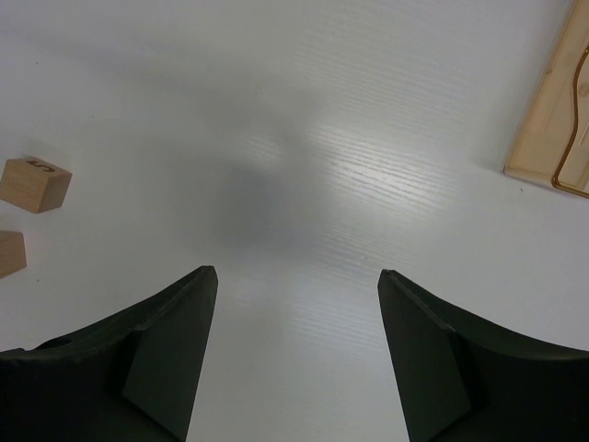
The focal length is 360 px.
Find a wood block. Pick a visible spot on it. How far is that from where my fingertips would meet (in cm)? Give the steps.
Where the fingertips would meet: at (294, 278), depth: about 14.9 cm
Wood block: at (33, 184), depth: about 25.2 cm
Ahead = object depth - fingertip depth = 25.2 - 14.9 = 10.3 cm
Right of the fingertips: about -18.5 cm
Down from the fingertips: about -5.0 cm
Straight-line distance = sqrt(ahead^2 + right^2 + down^2) = sqrt(10.3^2 + (-18.5)^2 + (-5.0)^2) = 21.8 cm
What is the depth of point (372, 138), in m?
0.279
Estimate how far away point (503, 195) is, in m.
0.292
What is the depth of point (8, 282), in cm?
29.7
